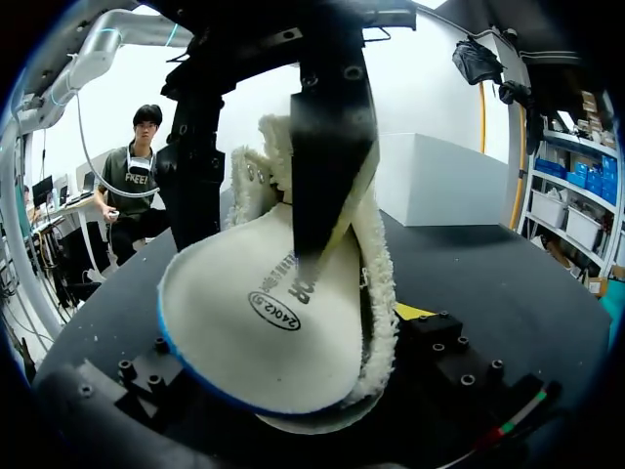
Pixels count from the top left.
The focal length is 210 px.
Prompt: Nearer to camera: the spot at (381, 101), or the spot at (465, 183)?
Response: The spot at (465, 183).

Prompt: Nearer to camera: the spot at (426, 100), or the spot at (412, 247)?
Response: The spot at (412, 247).

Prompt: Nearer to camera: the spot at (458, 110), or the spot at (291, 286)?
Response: The spot at (291, 286).

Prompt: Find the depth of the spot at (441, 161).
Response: Roughly 25.9cm.

